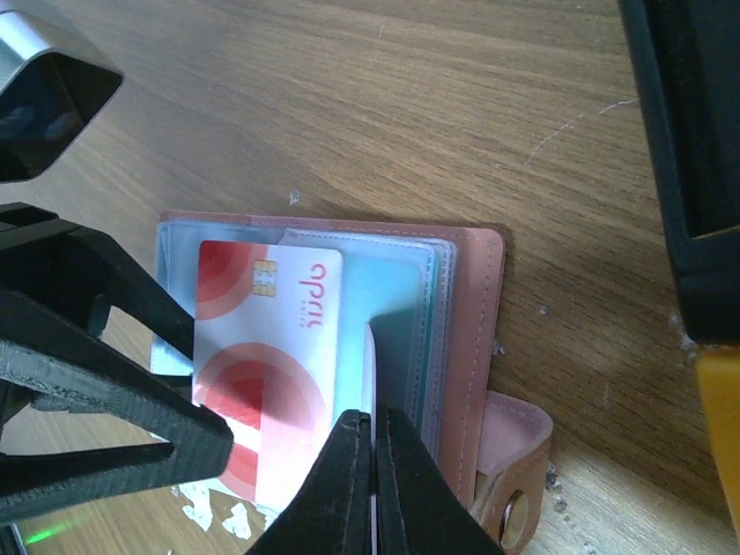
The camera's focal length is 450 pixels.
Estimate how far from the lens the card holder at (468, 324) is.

115 mm

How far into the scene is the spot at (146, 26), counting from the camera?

230 mm

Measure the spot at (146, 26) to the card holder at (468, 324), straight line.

230 mm

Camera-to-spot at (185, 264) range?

183 mm

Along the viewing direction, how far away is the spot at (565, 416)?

106 mm

